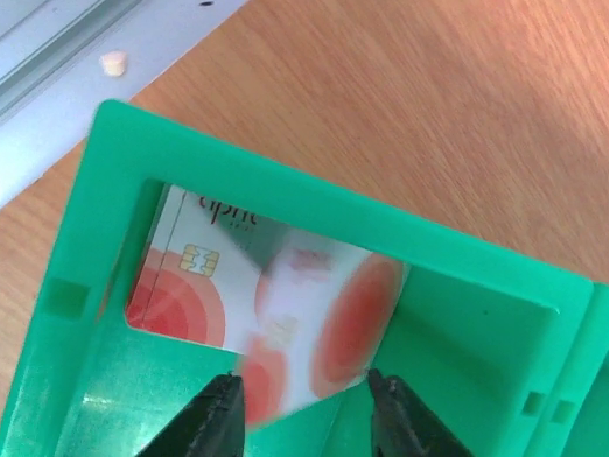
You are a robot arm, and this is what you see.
The distance separating the point at column 247, row 37 and the green tray at column 321, row 196 is roughly 0.090 m.
Relative to the camera, the point at column 298, row 391 sits at a depth of 0.167 m.
Measured from the camera, the green tray at column 321, row 196 is 0.088 m away.
The z-distance from the camera to the point at column 247, row 37 is 0.154 m.
The straight-line distance between the point at column 298, row 391 and the point at column 76, row 386 is 0.098 m.
The point at column 168, row 23 has a depth from the camera of 0.161 m.
